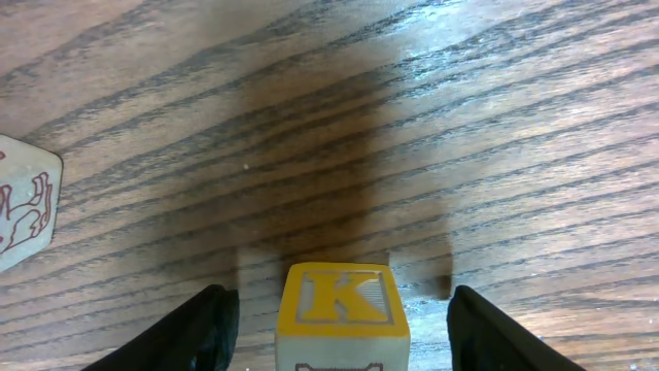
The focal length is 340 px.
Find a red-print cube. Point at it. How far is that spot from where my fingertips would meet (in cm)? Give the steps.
Where the fingertips would meet: pixel (327, 304), depth ≈ 9.5 cm
Red-print cube: pixel (22, 209), depth ≈ 8.4 cm
Ahead = object depth - fingertip depth = 8.4 - 9.5 = -1.1 cm
Right of the fingertips ≈ -7.7 cm
Down from the fingertips ≈ -2.8 cm
Total distance = sqrt(ahead^2 + right^2 + down^2) = sqrt((-1.1)^2 + (-7.7)^2 + (-2.8)^2) = 8.3 cm
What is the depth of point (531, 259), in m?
0.10
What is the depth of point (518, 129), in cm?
8.6
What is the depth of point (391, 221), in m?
0.10
